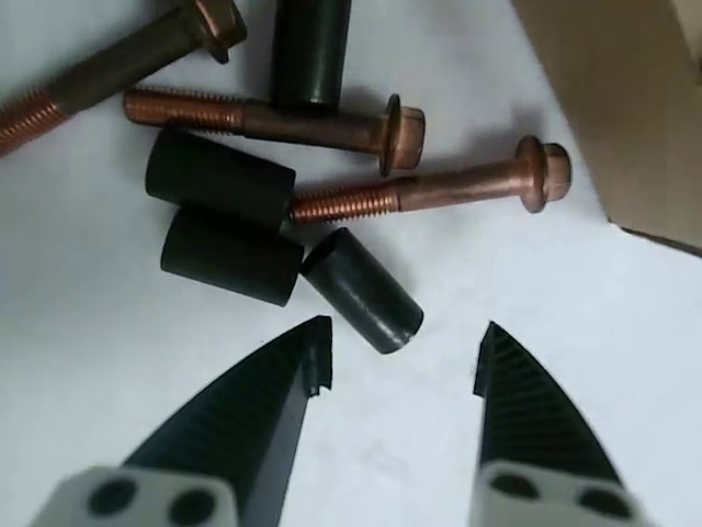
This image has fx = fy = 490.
please estimate depth for the copper bolt at pixel (433, 192)
The copper bolt at pixel (433, 192) has a depth from the camera of 13.2 cm.
Which one's nearer, pixel (159, 422) or pixel (633, 122)?
Pixel (159, 422) and pixel (633, 122) differ in depth, and the closer of them is pixel (633, 122).
Report the depth value at the cardboard box at pixel (625, 110).
The cardboard box at pixel (625, 110) lies at roughly 11.9 cm from the camera.
Distance, pixel (483, 37) to the copper bolt at pixel (433, 192)?
The actual distance between pixel (483, 37) and the copper bolt at pixel (433, 192) is close to 4.6 cm.
Which lies at a shorter distance from the camera: pixel (321, 129) or pixel (455, 254)?
Between pixel (321, 129) and pixel (455, 254), the one closer to the camera is pixel (321, 129).
What is the true 3D distance from pixel (159, 422) to the cardboard box at pixel (625, 110)?
distance from pixel (159, 422) to the cardboard box at pixel (625, 110) is roughly 15.6 cm
